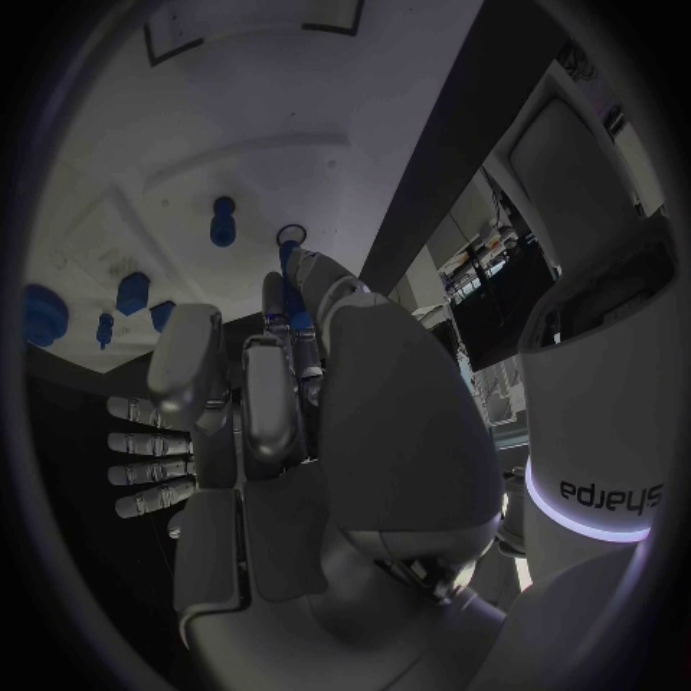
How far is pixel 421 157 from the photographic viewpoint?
0.105m

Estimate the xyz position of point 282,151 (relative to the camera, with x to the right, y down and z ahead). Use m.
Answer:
(-0.028, -0.076, 0.075)

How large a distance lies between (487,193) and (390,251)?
87.5 cm

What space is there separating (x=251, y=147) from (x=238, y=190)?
21 mm

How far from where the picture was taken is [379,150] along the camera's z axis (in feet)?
0.309

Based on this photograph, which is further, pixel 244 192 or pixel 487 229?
pixel 487 229

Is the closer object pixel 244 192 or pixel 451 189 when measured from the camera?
pixel 244 192

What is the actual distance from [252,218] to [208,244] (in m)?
0.034

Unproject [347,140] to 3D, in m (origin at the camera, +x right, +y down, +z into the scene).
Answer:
(0.004, -0.089, 0.083)

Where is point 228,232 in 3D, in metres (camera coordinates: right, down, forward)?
(-0.056, -0.045, 0.081)

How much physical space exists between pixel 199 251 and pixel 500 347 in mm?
1103

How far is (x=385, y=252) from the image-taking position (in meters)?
0.204

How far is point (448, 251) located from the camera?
84.7 centimetres

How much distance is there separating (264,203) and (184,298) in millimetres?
101

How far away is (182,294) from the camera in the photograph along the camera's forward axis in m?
0.126

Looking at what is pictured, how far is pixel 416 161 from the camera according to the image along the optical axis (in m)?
0.108

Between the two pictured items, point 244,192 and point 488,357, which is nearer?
point 244,192

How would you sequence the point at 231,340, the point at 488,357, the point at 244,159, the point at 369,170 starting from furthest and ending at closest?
1. the point at 488,357
2. the point at 231,340
3. the point at 369,170
4. the point at 244,159

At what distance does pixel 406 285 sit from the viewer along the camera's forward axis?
1.272m

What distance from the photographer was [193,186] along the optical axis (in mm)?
68

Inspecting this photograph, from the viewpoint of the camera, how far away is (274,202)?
0.098m

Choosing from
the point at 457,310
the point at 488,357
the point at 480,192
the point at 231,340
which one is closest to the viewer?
the point at 231,340

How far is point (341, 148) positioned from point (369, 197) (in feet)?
0.152
